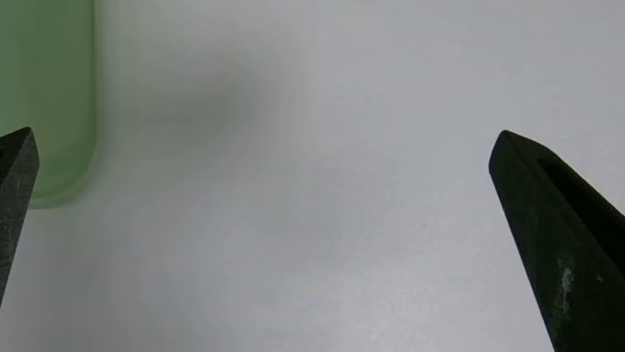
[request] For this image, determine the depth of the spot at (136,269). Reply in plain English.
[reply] That's 281 millimeters.
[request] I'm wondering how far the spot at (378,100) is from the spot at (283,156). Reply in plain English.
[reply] About 53 millimeters.
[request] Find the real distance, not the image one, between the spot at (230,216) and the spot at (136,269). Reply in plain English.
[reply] Close to 53 millimeters.
